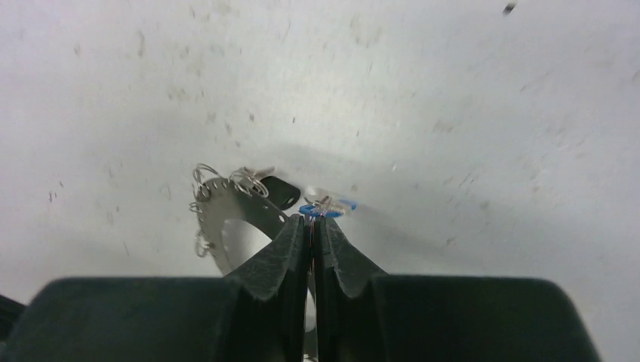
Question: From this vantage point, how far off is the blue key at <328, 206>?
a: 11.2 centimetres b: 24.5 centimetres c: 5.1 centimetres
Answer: b: 24.5 centimetres

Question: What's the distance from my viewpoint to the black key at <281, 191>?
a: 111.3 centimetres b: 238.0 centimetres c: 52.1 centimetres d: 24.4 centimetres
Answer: d: 24.4 centimetres

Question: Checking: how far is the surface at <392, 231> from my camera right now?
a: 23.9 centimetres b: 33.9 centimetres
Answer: a: 23.9 centimetres

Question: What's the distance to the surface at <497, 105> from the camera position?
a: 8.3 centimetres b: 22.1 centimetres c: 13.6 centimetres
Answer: b: 22.1 centimetres

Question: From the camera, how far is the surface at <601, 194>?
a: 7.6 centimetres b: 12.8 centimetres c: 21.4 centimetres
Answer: c: 21.4 centimetres

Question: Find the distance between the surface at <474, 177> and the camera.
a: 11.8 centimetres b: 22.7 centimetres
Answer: b: 22.7 centimetres

